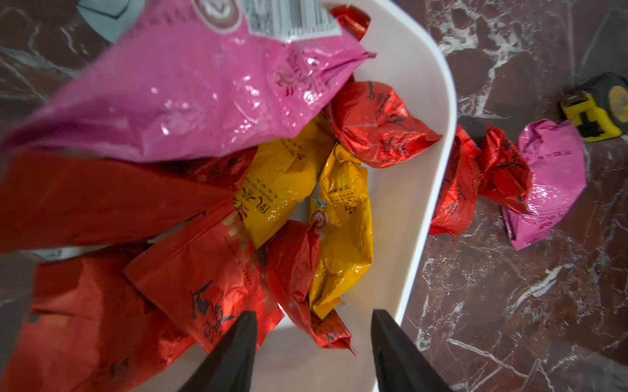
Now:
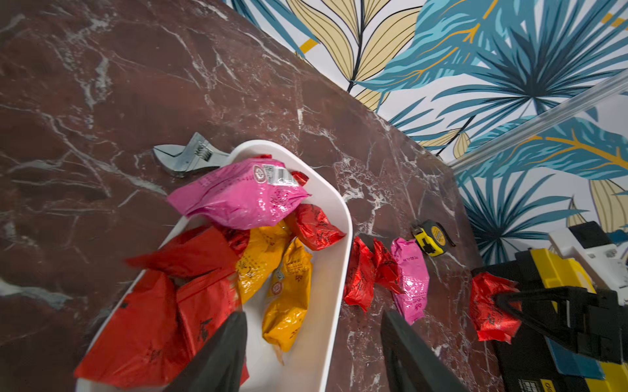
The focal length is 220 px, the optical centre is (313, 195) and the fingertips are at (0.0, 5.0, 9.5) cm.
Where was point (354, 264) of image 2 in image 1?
[446, 173]
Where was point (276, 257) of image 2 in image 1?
[308, 180]
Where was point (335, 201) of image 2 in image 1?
[425, 62]
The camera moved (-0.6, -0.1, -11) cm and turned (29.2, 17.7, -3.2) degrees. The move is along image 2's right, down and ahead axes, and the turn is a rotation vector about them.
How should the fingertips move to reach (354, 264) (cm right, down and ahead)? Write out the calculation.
In image 1: (446, 173)
Lens distortion: small, but non-square pixels can throw off triangulation
Depth by eye ~ 31.0 cm
Right of the camera ~ 5.8 cm
Down from the camera ~ 9.1 cm
Offset = (right, down, depth) - fingertips = (5.8, 9.1, 31.0) - (0.0, 5.0, 9.5) = (5.8, 4.1, 21.5) cm
Would closing now pinch that exact spot? no
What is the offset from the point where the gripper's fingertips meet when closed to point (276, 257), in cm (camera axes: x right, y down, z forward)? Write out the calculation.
In image 1: (308, 180)
Lens distortion: small, but non-square pixels can throw off triangulation
Depth by eye ~ 23.2 cm
Right of the camera ~ -3.8 cm
Down from the camera ~ 6.2 cm
Offset = (right, down, depth) - fingertips = (-3.8, 6.2, 23.2) - (0.0, 5.0, 9.5) = (-3.8, 1.2, 13.7) cm
Would closing now pinch that exact spot? no
